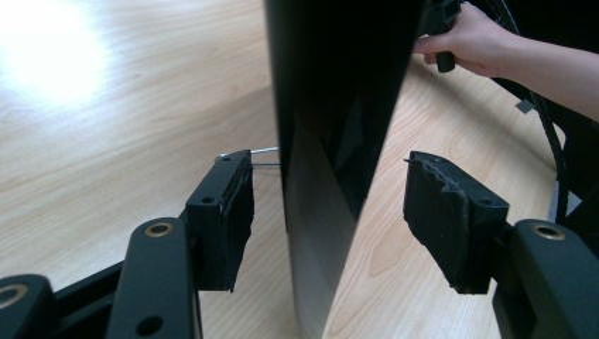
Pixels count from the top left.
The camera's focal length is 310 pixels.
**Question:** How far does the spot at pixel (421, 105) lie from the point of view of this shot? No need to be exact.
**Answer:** Approximately 42 cm.

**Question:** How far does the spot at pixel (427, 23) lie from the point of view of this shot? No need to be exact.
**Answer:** Approximately 39 cm.

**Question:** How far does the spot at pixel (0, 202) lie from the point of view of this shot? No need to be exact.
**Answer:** Approximately 20 cm.

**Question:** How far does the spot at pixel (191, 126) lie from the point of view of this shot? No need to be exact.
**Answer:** Approximately 28 cm.

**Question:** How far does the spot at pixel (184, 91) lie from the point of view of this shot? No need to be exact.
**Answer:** Approximately 30 cm.

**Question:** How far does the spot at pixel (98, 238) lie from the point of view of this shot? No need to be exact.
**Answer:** Approximately 20 cm.

